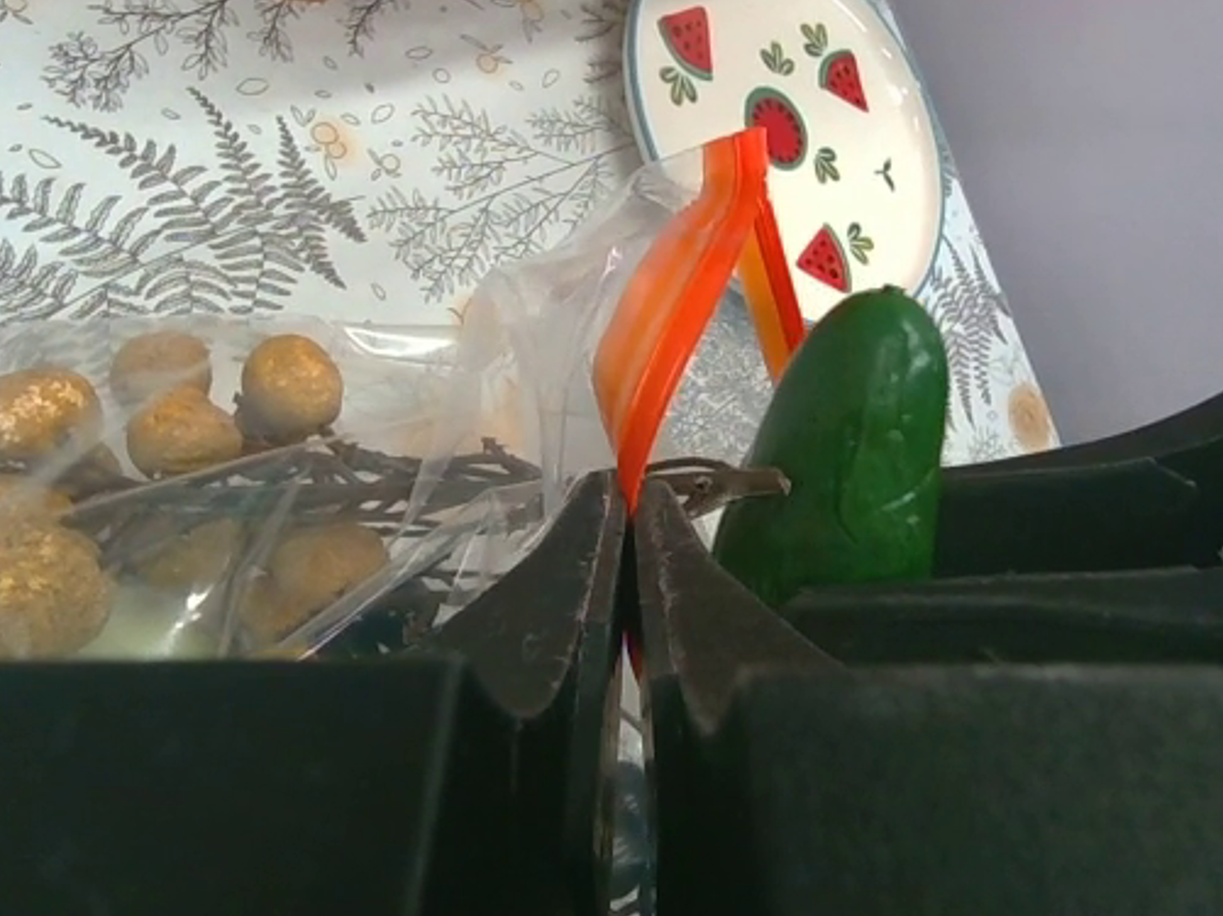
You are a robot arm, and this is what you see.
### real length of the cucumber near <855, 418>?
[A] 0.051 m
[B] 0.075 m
[A]

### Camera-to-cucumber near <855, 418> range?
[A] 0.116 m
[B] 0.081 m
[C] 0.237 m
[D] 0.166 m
[D]

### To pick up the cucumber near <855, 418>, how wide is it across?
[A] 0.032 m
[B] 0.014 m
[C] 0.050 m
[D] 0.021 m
[A]

